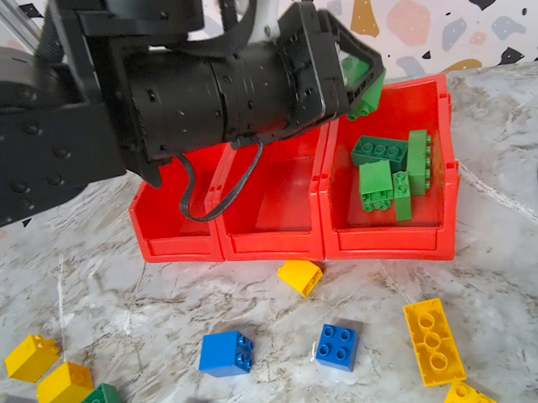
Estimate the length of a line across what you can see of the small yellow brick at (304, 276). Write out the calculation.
True size: about 4.1 cm
Edges: (286, 262), (315, 285)
Size in pixels = sqrt((315 - 286)^2 + (285 - 262)^2) = 37 px
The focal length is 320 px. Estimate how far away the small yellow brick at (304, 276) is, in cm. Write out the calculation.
Depth = focal length * true size / size in pixels = 320 * 4.1 / 37 = 35.5 cm
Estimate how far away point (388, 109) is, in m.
0.37
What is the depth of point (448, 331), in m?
0.27
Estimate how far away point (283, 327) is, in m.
0.34
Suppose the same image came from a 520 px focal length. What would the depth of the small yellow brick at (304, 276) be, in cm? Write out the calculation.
Depth = focal length * true size / size in pixels = 520 * 4.1 / 37 = 57.6 cm
